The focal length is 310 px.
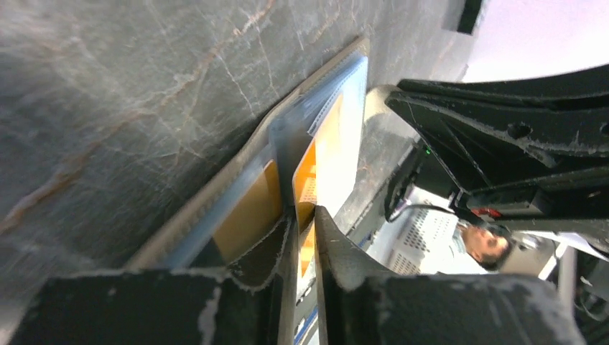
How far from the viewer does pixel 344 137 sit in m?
0.160

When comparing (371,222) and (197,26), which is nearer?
(197,26)

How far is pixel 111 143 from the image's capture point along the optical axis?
7.0 cm

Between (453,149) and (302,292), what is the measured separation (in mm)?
157

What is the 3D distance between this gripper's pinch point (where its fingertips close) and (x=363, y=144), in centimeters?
10.2

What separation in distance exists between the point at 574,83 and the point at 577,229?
65mm

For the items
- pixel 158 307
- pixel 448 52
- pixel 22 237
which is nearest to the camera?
pixel 158 307

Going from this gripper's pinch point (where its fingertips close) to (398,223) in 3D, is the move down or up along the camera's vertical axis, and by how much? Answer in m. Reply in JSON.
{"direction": "down", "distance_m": 0.089}

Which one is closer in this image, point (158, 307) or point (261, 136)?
point (158, 307)

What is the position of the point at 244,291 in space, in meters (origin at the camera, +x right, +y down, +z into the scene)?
(-0.008, 0.015, 0.040)

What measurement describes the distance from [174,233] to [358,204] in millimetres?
218

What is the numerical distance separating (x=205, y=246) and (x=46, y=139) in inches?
2.31

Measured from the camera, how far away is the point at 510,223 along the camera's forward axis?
17.3 cm

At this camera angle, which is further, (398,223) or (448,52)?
(398,223)

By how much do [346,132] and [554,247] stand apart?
1.043 metres

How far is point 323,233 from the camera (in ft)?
0.348

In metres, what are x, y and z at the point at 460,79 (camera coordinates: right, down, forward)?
(0.296, -0.184, 0.605)

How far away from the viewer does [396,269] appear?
802 millimetres

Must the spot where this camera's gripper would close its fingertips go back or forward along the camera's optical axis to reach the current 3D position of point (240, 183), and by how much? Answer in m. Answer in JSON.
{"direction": "back", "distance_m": 0.037}

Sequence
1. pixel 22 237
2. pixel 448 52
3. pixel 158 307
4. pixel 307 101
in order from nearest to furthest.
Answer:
pixel 158 307, pixel 22 237, pixel 307 101, pixel 448 52

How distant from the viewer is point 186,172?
0.093 m

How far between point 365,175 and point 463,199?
217mm

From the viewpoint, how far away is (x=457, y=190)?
1.400 ft

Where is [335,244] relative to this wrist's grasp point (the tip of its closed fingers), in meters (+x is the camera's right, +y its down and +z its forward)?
(0.010, 0.003, -0.054)

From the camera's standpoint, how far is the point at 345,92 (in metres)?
0.144

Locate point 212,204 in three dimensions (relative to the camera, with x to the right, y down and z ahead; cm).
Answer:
(-3.3, 1.1, 10.6)

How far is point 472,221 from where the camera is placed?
41.5 centimetres
